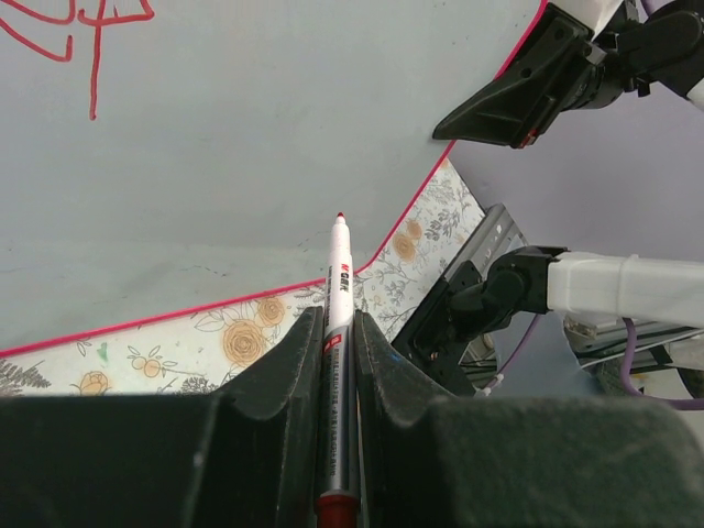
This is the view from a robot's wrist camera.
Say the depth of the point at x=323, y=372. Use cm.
11.2cm

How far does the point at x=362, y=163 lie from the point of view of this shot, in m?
0.324m

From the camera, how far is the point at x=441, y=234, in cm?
61.8cm

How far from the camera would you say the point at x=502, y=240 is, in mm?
731mm

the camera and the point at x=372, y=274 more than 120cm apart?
No

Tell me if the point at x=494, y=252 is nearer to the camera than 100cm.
Yes

